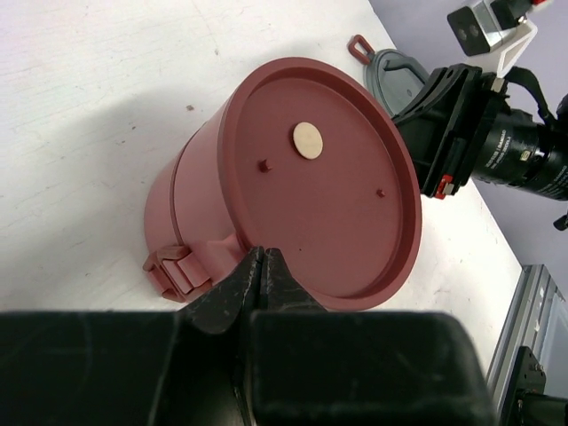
<question>Which is closer to the camera if you compare pixel (239, 98) and pixel (351, 71)?</question>
<answer>pixel (239, 98)</answer>
<question>Could you estimate how far pixel (333, 89) is from the camera?</question>
<answer>0.213 metres</answer>
<question>what's the gap in depth from pixel (558, 130) to pixel (176, 27)</question>
<answer>0.048 metres</answer>
<question>What distance is there between pixel (333, 89) and pixel (558, 130)?</question>
<answer>0.195 metres</answer>
<question>Give the depth of pixel (200, 310) relative to the camera.</question>
<answer>0.081 metres</answer>
<question>Along the viewing direction, how far away is pixel (106, 257)?</question>
<answer>0.241 metres</answer>
